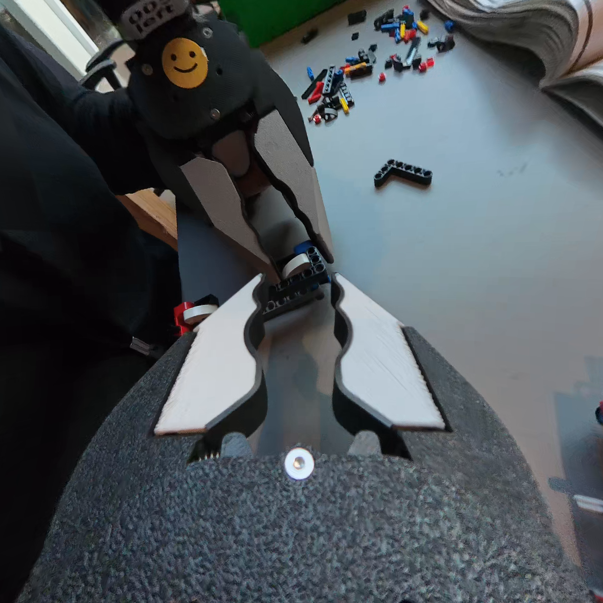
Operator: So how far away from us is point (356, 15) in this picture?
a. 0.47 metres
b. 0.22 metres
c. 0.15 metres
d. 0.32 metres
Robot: d
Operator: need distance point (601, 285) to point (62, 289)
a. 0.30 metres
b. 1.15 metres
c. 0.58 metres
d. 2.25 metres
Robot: a
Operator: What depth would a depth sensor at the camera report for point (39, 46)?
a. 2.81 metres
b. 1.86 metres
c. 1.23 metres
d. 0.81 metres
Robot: a
